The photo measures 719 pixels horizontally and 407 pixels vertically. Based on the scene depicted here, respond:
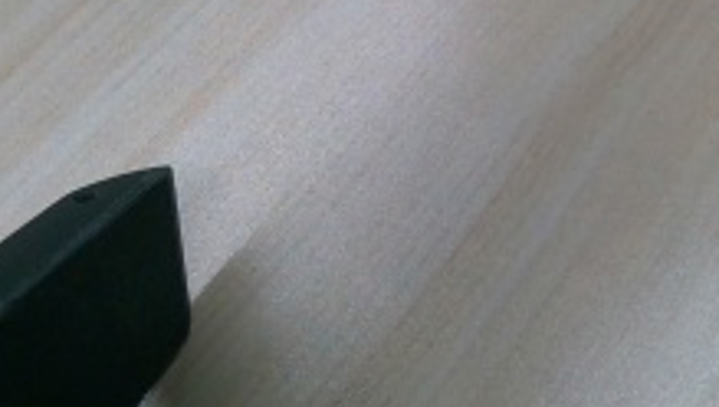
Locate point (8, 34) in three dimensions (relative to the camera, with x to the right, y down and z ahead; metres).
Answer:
(-0.058, -0.029, 0.126)

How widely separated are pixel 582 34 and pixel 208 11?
0.063 metres

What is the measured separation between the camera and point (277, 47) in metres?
0.119

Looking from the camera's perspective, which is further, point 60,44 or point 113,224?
point 60,44

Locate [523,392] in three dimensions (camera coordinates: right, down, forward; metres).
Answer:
(0.022, 0.025, 0.093)

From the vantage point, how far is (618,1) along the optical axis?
0.114 meters

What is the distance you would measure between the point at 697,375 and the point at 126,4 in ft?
0.353

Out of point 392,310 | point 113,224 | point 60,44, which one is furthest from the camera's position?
point 60,44

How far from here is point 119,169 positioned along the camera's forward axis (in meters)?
0.114

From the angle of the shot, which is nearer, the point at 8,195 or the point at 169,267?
the point at 169,267

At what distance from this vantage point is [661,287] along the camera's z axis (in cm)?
9.6

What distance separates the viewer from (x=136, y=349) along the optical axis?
79 millimetres

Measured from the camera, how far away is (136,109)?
0.117m

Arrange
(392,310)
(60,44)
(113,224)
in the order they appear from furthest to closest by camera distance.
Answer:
(60,44) → (392,310) → (113,224)

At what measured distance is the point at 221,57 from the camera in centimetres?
11.9

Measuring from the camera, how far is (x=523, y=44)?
11.3 cm

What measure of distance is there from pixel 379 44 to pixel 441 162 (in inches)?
0.94

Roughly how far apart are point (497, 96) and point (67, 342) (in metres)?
0.070

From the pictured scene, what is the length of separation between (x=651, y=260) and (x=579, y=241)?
1.1 centimetres

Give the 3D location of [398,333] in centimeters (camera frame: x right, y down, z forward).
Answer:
(0.6, 1.7, 9.9)

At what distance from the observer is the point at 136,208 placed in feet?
0.257

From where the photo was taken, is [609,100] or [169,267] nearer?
[169,267]

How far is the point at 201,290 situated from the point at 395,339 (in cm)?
2.8
